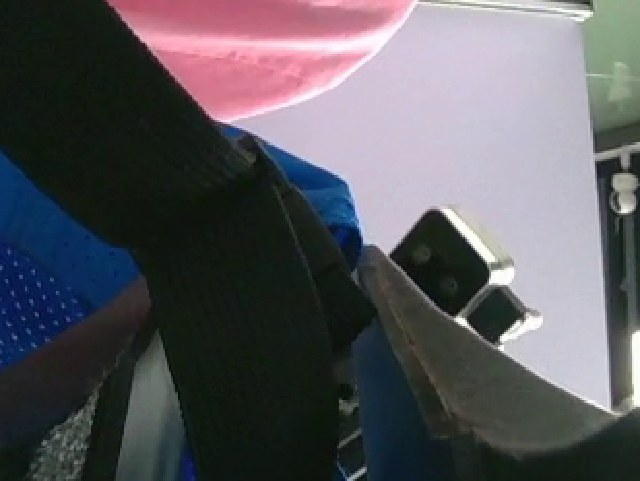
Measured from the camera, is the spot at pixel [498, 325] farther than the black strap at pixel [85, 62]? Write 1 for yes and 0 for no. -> 1
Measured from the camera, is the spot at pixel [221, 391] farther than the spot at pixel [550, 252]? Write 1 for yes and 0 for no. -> 0
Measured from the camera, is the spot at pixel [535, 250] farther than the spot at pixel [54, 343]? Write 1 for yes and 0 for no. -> 1
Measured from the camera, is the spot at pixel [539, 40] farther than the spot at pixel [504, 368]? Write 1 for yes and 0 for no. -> 1
